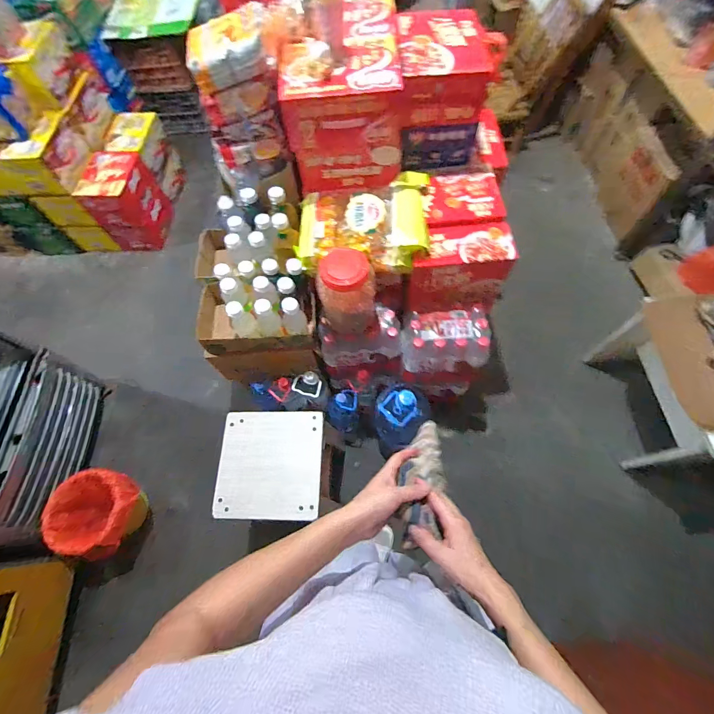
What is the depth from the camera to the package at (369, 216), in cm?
99.5
